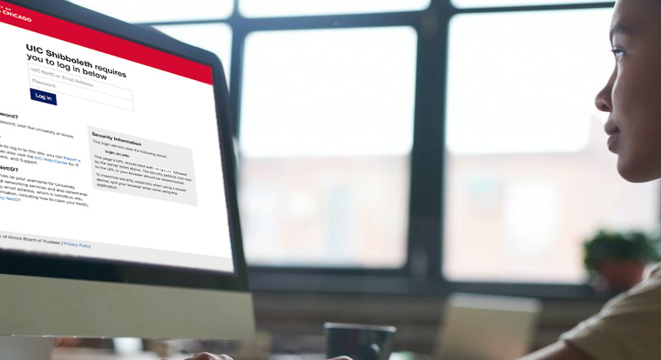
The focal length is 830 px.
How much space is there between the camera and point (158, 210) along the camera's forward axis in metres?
1.03

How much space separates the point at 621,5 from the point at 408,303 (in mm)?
2834

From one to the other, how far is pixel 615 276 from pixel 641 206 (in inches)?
19.7

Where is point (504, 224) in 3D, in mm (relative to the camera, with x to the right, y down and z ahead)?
(814, 210, 3839)

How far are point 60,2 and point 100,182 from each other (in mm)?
220

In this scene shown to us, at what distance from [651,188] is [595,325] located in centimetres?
325

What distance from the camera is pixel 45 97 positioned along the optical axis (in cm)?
94

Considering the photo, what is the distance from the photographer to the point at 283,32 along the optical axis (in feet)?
13.7

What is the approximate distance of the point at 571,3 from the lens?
3.74m

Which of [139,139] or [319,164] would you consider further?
[319,164]

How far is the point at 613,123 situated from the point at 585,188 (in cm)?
294

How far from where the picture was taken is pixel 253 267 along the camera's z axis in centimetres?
414

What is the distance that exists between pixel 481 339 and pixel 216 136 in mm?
1361

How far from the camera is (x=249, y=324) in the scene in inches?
45.0

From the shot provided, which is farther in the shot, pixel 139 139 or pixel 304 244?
pixel 304 244

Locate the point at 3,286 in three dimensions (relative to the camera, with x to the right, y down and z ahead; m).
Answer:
(-0.34, 0.11, 0.88)

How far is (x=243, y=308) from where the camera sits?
3.72 ft

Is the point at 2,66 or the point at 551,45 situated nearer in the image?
the point at 2,66

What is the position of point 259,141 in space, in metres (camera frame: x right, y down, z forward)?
(-0.35, -0.19, 4.16)

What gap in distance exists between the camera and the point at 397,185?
396 centimetres

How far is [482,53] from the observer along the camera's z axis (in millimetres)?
3903
